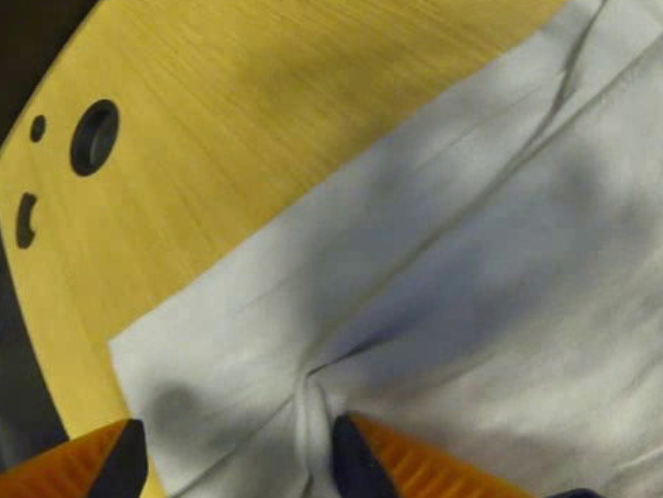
Q1. depth from camera for the spot at column 599, row 298
(in millimetres)
A1. Depth: 115 millimeters.

Q2. Check which of the spot at column 105, row 329 and the spot at column 339, row 325 is farther from the camera.
A2. The spot at column 105, row 329 lies farther out.

Q3. So which is further, the spot at column 612, row 202 or the spot at column 6, row 162?
A3. The spot at column 6, row 162, it's more distant.

Q4. Depth reading at the spot at column 561, row 20? (in millimetres)
A4. Roughly 127 millimeters from the viewpoint.

Q5. Compute the depth of the spot at column 446, row 491 in camera coordinates. (in millimetres)
A5. About 95 millimeters.

